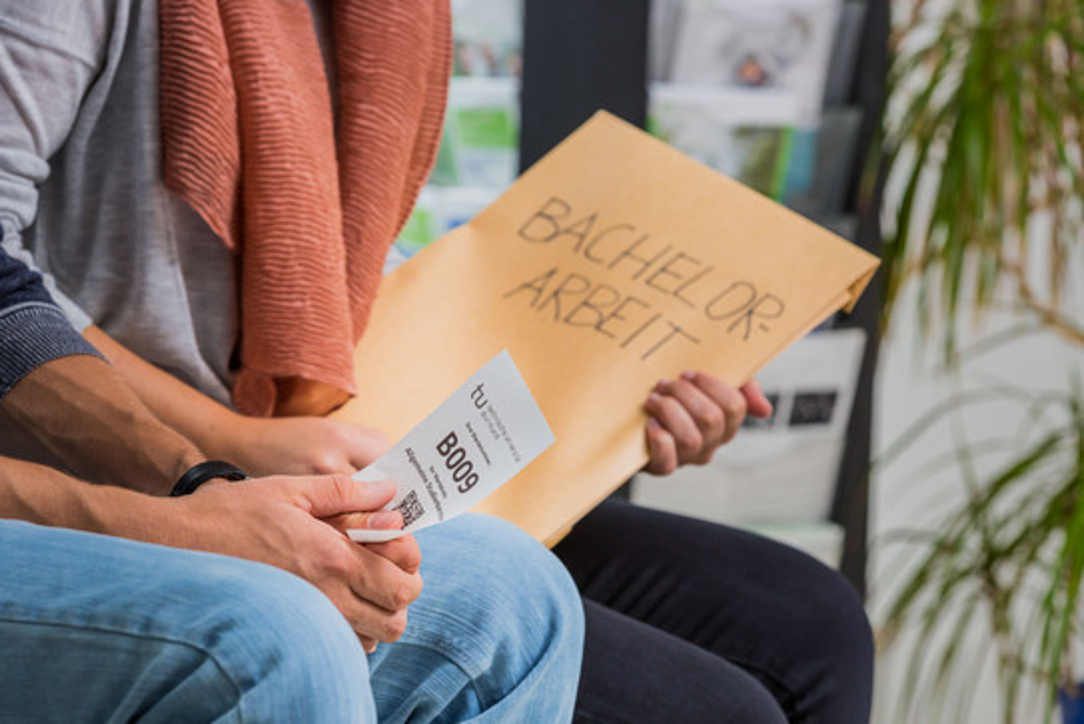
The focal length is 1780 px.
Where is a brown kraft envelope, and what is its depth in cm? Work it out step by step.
Location: (599, 308)
Edge pixels: (336, 415), (819, 228)
Size in pixels = sqrt((819 - 336)^2 + (415 - 228)^2) = 518 px
Real size: about 36.1 cm
Distance from the camera = focal length * real size / size in pixels = 1780 * 36.1 / 518 = 124.1 cm
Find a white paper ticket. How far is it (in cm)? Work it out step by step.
Location: (462, 449)
Edge pixels: (354, 539), (530, 391)
Size in pixels = sqrt((530 - 354)^2 + (539 - 391)^2) = 230 px
Real size: about 12.1 cm
Distance from the camera = focal length * real size / size in pixels = 1780 * 12.1 / 230 = 93.6 cm
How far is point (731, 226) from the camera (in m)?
1.269
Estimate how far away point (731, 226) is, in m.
1.269
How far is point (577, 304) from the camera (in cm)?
124.5
